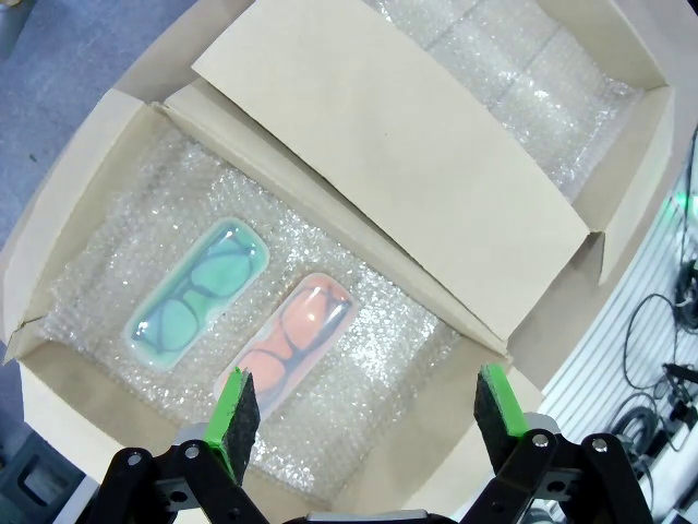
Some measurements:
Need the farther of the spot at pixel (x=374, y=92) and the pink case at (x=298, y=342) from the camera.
The pink case at (x=298, y=342).

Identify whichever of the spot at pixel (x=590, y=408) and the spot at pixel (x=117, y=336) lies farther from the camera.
The spot at pixel (x=590, y=408).

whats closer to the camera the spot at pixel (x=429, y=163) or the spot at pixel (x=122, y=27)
The spot at pixel (x=429, y=163).

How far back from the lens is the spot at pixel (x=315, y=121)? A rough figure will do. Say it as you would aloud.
Thirty-one centimetres.

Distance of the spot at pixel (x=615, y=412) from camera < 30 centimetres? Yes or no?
No.

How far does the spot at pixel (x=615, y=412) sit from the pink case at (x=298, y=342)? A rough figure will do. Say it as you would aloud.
Sixty-nine centimetres.

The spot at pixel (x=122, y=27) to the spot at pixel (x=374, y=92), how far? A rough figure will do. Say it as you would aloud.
One hundred forty-three centimetres.

